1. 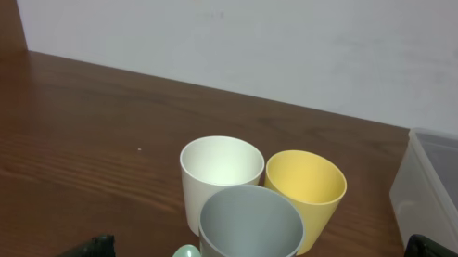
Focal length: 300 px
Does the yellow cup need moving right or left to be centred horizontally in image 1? left
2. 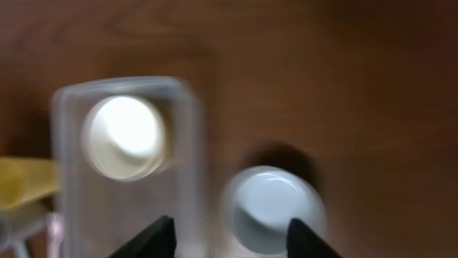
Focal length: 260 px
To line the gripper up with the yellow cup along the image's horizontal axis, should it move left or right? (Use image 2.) left
